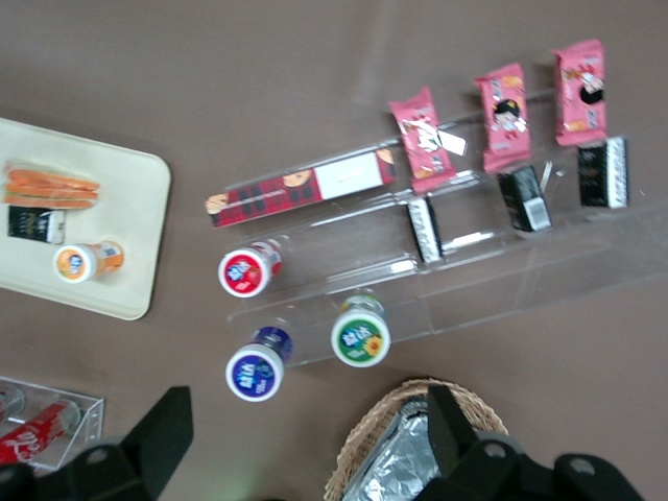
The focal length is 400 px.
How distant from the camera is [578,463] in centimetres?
8.9

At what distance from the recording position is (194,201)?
0.616 m

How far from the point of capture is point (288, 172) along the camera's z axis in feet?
1.964

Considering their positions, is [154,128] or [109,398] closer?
[154,128]

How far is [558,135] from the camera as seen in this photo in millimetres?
516

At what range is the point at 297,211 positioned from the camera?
0.600 metres

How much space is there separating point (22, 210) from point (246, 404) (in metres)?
0.460

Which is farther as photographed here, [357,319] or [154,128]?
[154,128]

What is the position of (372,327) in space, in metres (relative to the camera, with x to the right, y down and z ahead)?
(0.032, 0.072, 0.380)

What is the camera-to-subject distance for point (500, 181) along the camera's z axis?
47.1 cm

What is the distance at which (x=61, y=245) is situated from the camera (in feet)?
2.106

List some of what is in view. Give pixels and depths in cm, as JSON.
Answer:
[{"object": "tray", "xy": [129, 198], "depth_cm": 62.3}]

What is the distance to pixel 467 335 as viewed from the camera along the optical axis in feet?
1.994

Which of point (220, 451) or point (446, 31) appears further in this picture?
point (220, 451)

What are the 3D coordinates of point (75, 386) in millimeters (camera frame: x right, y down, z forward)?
(-445, 230, 674)

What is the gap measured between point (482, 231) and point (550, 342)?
19.9 centimetres

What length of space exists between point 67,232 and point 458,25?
671 mm

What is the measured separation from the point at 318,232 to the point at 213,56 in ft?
0.986
